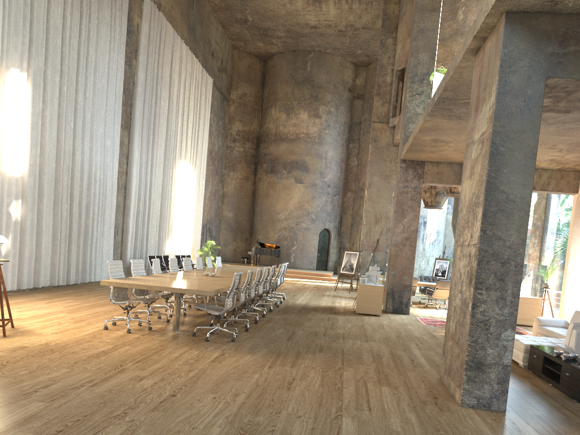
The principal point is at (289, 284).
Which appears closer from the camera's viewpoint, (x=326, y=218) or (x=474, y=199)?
(x=474, y=199)

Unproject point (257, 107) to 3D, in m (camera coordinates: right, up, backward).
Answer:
(-1.80, 9.76, -27.46)

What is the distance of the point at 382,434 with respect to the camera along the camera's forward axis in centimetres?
405

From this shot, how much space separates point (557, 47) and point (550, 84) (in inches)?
12.9

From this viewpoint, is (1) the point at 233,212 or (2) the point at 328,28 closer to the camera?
(2) the point at 328,28

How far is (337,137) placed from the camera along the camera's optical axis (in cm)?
2645

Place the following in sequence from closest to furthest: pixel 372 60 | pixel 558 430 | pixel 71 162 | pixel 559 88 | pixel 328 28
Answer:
pixel 558 430 → pixel 559 88 → pixel 71 162 → pixel 328 28 → pixel 372 60

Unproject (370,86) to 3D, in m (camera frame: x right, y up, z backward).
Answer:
(4.28, 10.55, -26.55)

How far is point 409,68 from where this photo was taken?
12215 millimetres

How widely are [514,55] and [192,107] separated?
1719 cm

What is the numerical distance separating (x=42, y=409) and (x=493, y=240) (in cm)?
431

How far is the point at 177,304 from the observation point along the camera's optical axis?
7.74 metres

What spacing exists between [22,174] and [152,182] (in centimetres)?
674

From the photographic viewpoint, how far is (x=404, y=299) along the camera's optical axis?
12590 millimetres

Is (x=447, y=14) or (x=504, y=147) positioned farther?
(x=447, y=14)

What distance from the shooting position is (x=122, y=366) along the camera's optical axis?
5.42 m

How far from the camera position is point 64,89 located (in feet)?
36.8

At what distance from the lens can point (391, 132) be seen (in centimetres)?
1908

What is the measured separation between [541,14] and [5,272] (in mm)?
9884

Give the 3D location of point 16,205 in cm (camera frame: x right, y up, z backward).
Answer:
(-552, 161, -1006)

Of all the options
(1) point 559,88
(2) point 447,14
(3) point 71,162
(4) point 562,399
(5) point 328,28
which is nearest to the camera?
(1) point 559,88

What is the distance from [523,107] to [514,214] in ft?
3.35

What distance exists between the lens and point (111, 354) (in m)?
5.93
